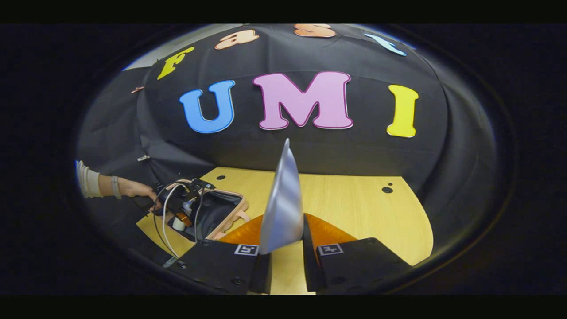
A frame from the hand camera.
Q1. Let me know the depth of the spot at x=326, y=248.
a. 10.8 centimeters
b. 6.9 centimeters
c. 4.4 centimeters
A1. b. 6.9 centimeters

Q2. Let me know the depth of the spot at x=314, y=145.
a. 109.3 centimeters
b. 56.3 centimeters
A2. b. 56.3 centimeters

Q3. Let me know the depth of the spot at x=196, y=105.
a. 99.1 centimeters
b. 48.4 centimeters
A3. b. 48.4 centimeters

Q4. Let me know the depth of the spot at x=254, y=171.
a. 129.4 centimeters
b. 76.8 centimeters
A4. b. 76.8 centimeters

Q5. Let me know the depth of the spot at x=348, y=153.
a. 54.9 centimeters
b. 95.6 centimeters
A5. a. 54.9 centimeters

